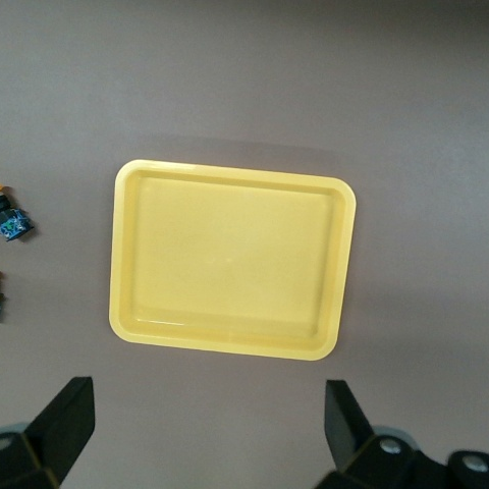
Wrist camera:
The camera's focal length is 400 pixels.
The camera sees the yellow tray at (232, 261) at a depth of 23.0 in.
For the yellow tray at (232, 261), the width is 13.3 in.
